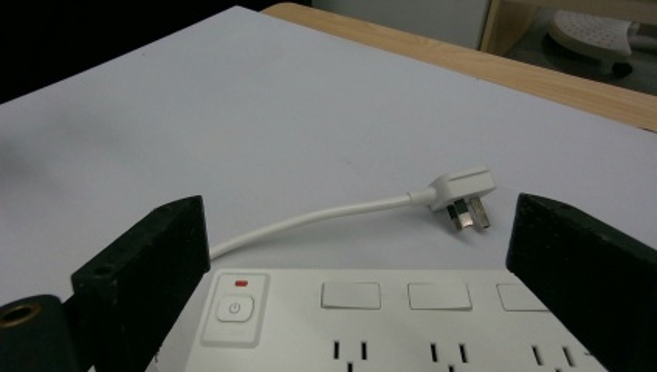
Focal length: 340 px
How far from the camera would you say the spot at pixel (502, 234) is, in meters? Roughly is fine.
about 0.21 m

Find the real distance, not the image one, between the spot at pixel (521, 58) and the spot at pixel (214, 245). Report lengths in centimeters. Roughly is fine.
about 164 cm

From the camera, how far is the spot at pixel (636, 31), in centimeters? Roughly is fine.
about 143 cm

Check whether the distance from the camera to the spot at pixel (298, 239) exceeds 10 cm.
yes

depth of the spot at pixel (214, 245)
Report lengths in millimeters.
about 227 mm

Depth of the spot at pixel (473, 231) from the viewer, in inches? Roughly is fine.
about 9 in

